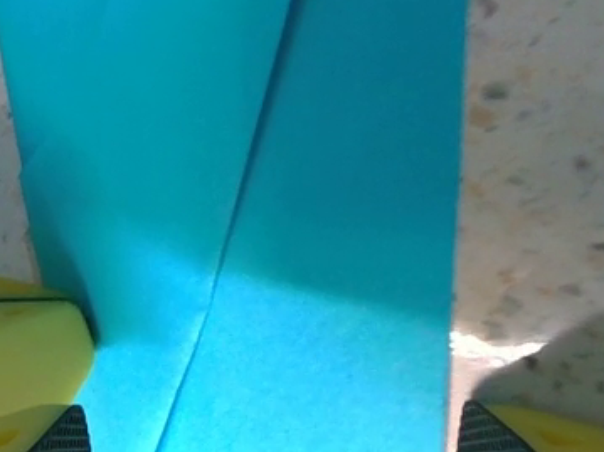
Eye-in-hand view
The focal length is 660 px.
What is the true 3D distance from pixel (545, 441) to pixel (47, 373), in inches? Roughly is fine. 4
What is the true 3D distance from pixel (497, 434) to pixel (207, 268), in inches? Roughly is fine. 2
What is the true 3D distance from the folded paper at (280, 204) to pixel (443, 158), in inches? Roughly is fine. 1
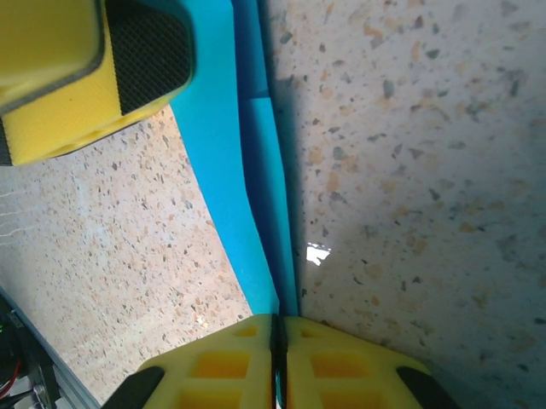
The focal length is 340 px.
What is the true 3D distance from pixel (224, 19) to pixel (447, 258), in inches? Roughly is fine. 3
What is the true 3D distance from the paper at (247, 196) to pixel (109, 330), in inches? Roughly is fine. 6
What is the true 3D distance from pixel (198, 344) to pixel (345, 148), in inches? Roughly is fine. 2
